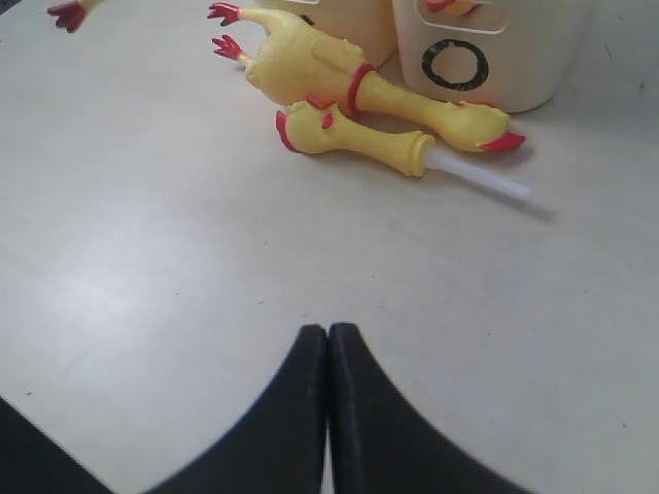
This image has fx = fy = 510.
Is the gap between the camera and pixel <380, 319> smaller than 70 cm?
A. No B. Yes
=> B. Yes
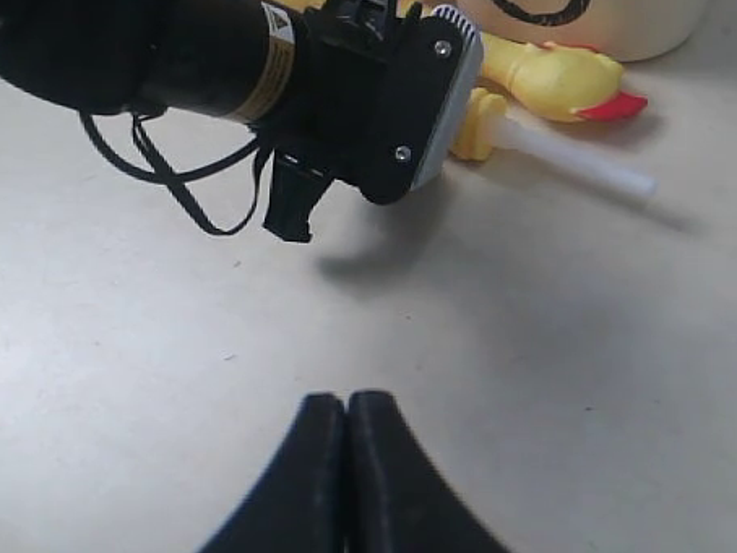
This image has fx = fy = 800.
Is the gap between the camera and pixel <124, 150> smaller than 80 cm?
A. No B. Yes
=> B. Yes
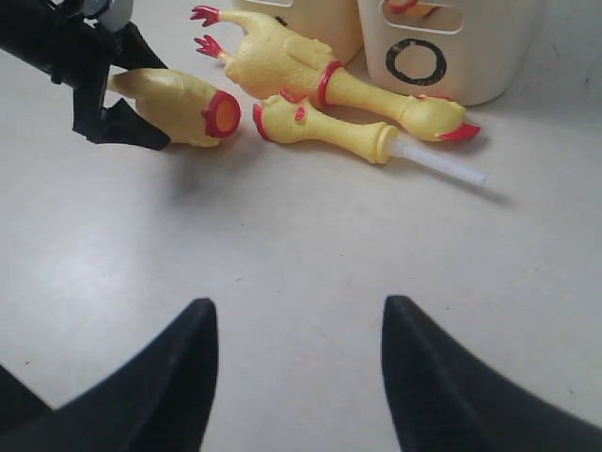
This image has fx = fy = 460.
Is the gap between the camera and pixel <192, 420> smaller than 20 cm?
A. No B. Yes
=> B. Yes
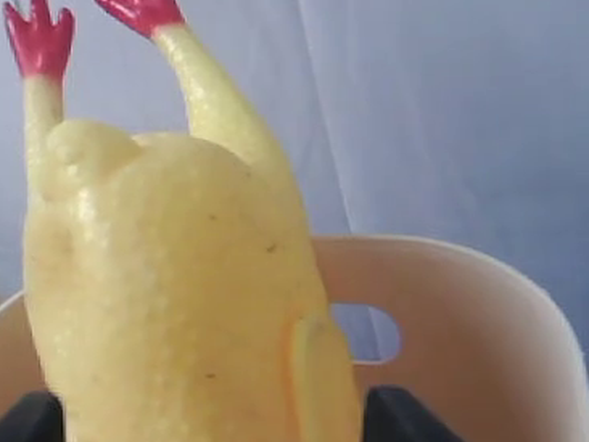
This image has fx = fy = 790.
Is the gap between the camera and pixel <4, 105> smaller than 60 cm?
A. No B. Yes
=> B. Yes
